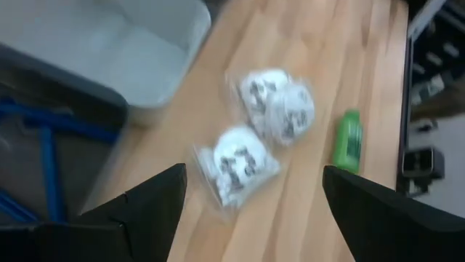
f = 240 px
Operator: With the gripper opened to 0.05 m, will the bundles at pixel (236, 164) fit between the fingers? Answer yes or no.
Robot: no
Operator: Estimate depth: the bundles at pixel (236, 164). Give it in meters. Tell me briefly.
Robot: It's roughly 0.262 m from the lens.
